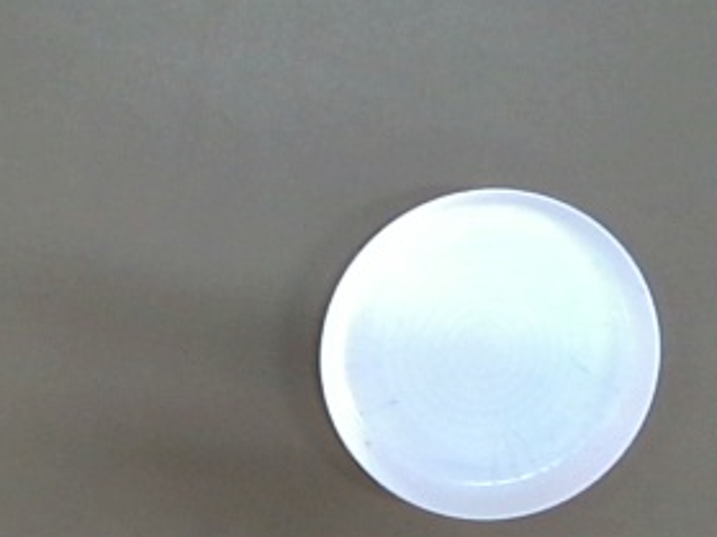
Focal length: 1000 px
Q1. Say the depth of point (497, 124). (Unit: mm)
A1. 555 mm.

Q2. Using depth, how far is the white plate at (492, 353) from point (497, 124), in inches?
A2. 5.0 in.

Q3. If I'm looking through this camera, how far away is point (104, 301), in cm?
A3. 55.2 cm.

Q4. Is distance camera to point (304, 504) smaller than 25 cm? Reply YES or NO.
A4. NO.

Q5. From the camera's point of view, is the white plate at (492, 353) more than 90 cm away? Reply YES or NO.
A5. NO.

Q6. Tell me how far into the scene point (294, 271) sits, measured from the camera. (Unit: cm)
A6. 55.7 cm.

